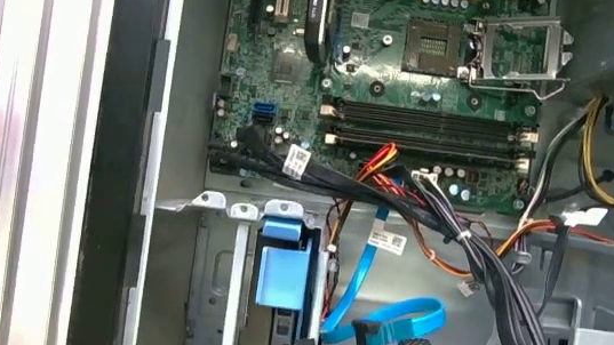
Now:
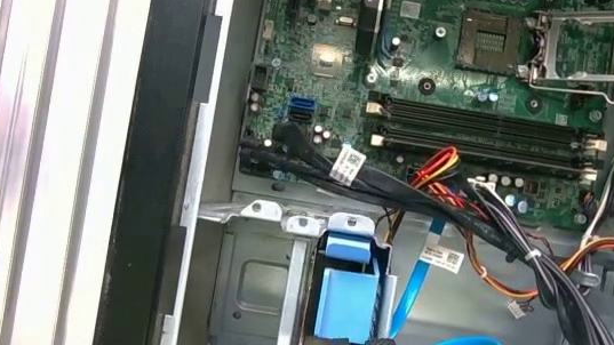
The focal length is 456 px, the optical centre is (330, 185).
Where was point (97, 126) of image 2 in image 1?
[82, 133]
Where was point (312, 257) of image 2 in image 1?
[254, 238]
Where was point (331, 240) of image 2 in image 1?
[267, 223]
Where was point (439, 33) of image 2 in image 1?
[386, 41]
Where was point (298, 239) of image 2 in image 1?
[242, 223]
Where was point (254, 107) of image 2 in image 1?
[220, 113]
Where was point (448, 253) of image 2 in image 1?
[393, 237]
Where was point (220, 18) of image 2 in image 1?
[168, 42]
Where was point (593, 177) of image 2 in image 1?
[526, 166]
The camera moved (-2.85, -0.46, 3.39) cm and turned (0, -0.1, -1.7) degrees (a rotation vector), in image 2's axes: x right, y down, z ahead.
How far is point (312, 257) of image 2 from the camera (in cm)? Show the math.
In image 1: (254, 238)
Lens distortion: small
Without the rotation = (254, 238) rotated by (0, 0.1, 1.7) degrees = (253, 236)
Shift in x = 253 − 312 = -59 px
Pixels from centre = 253 − 330 = -77 px
Depth = (focal length × move right − pixels from centre × move ahead) / shift = (456 × (-2.85) − (-77) × 3.39) / (-59) = (-1299.6 − (-261.03)) / (-59) = -1038.57 / (-59) = 17.6 cm
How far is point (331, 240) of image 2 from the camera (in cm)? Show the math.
In image 1: (267, 223)
Lens distortion: small
Without the rotation = (267, 223) rotated by (0, 0.1, 1.7) degrees = (267, 221)
Shift in x = 267 − 331 = -64 px
Pixels from centre = 267 − 330 = -63 px
Depth = (focal length × move right − pixels from centre × move ahead) / shift = (456 × (-2.85) − (-63) × 3.39) / (-64) = (-1299.6 − (-213.57)) / (-64) = -1086.03 / (-64) = 17.0 cm
